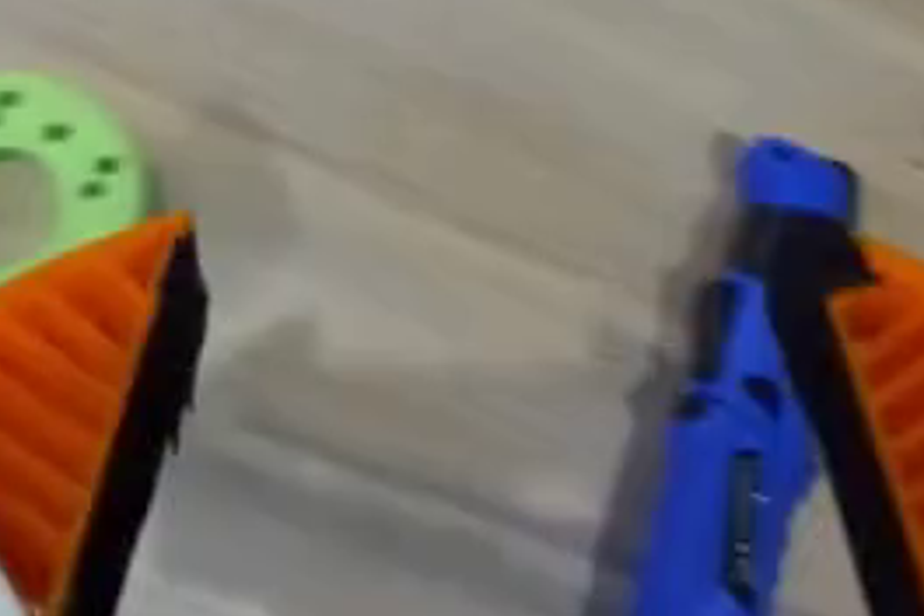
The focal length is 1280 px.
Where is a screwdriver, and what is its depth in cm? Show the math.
Pixel: (740, 432)
Opposite edges: (664, 463), (808, 496)
Span in pixels = √((808 − 664)² + (496 − 463)²) = 148 px
True span ≈ 4.9 cm
Depth = focal length × true span ÷ span in pixels = 1280 × 4.9 ÷ 148 = 42.4 cm
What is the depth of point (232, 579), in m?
0.416
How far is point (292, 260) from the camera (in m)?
0.434
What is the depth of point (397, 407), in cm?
43.5
